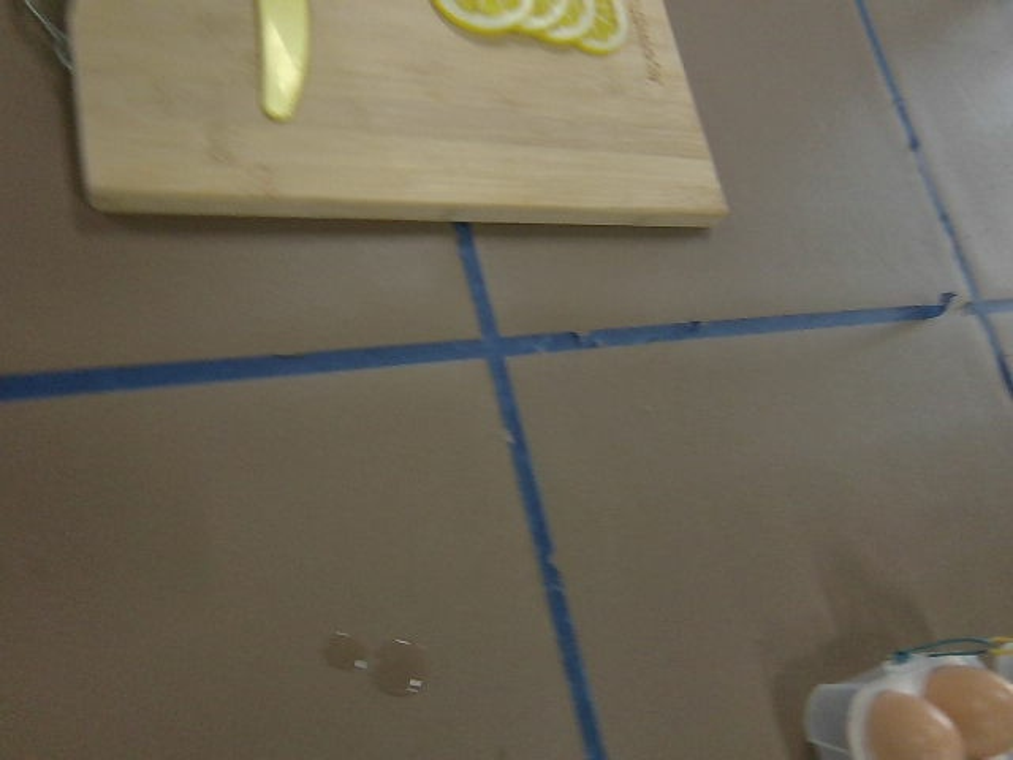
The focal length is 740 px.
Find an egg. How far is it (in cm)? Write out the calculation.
Pixel: (906, 727)
Edges: (865, 725), (955, 725)
Size in the image = 955 − 865 = 90 px
Real size ≈ 4.0 cm
Distance from the camera = focal length × real size / size in the image = 740 × 4.0 / 90 = 32.9 cm
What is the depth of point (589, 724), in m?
0.331
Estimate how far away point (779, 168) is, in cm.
49.3
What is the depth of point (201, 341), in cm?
31.0
